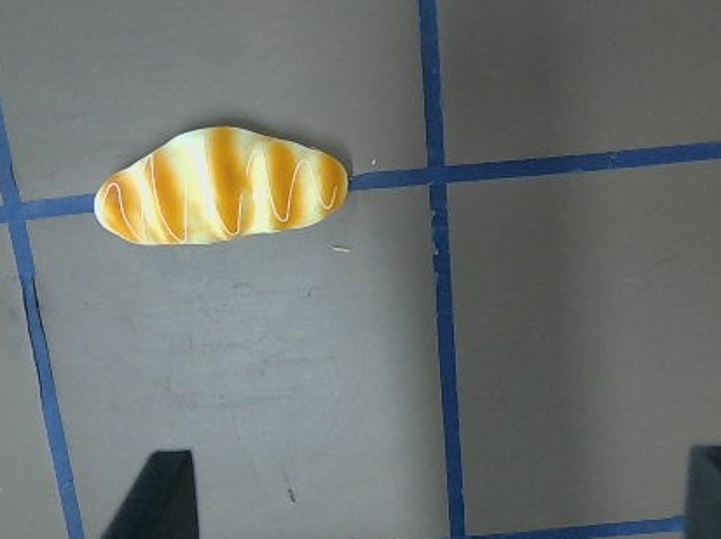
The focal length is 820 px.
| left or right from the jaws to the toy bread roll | left |
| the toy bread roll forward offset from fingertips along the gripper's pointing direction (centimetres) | 27.7 |
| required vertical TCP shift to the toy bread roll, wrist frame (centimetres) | up by 2.3 |
